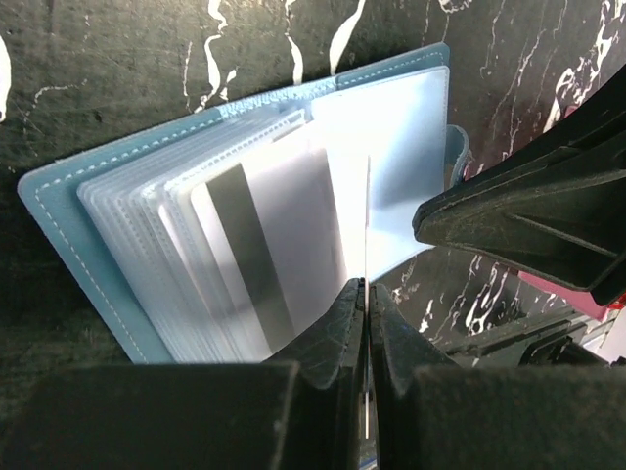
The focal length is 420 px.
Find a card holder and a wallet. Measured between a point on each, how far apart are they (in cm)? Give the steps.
Card holder: pixel (47, 188), depth ≈ 10.9 cm
Wallet: pixel (214, 220), depth ≈ 11.8 cm
Gap across the image ≈ 4.1 cm
Depth gap = 11.8 - 10.9 = 0.9 cm
Total distance = √(gap across the image² + depth gap²) = √(4.1² + 0.9²) = 4.2 cm
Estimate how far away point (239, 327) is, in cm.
14.1
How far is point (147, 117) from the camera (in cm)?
12.4
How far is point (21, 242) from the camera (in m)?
0.115
